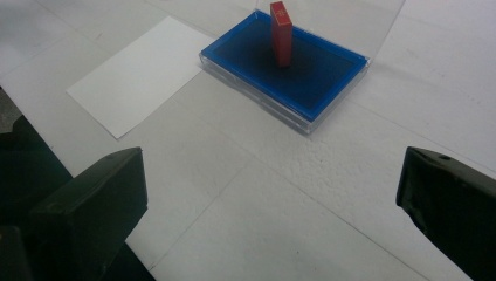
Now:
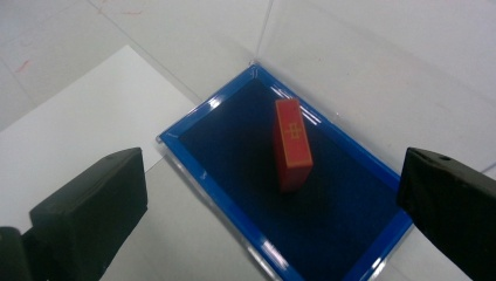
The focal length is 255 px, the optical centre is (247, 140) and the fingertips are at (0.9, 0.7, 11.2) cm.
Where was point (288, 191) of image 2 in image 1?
[284, 66]
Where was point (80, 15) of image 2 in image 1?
[132, 5]
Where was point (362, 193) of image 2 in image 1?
[327, 62]
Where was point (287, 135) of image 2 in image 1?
[278, 15]
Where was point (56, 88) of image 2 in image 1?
[124, 45]
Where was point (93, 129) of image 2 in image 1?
[153, 62]
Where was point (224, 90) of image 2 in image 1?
[237, 27]
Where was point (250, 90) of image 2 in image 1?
[255, 25]
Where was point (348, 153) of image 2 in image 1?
[317, 46]
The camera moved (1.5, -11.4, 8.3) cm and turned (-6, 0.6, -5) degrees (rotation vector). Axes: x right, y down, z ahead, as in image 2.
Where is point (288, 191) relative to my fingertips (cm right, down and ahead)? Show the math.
Same point in image 1: (284, 66)
Lens distortion: small
With the camera's turn undone = (284, 66) rotated by (6, -0.6, 5) degrees = (290, 40)
Parallax in y = 40 - 191 = -151 px
Pixels from centre = 40 - 140 = -100 px
Depth = (focal length · move down - pixels from centre · move ahead) / parallax = (255 · (-11.4) - (-100) · 8.3) / (-151) = (-2907 - (-830)) / (-151) = -2077 / (-151) = 13.8 cm
Right of the camera = (x - centre x) · depth / focal length = (288 - 247) · 13.8 / 255 = 2.2 cm
Down from the camera = (y - centre y) · depth / focal length = (191 - 140) · 13.8 / 255 = 2.8 cm
From the fingertips = (right, down, depth) - fingertips = (2.2, 2.8, 13.8) - (0.9, 0.7, 11.2) = (1.3, 2.1, 2.6) cm
If I closed now, would that point be between the fingertips? no
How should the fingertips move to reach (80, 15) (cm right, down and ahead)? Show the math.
Same point in image 1: (132, 5)
Lens distortion: small
With the camera's turn undone = (132, 5) rotated by (6, -0.6, 5) degrees = (135, -43)
Parallax in y = -43 - 15 = -58 px
Pixels from centre = -43 - 140 = -183 px
Depth = (focal length · move down - pixels from centre · move ahead) / parallax = (255 · (-11.4) - (-183) · 8.3) / (-58) = (-2907 - (-1518.9)) / (-58) = -1388.1 / (-58) = 23.9 cm
Right of the camera ≈ -15.8 cm
Down from the camera ≈ -11.8 cm
From the fingertips = (right, down, depth) - fingertips = (-15.8, -11.8, 23.9) - (0.9, 0.7, 11.2) = (-16.7, -12.5, 12.7) cm
If I closed now, would that point be between the fingertips? no
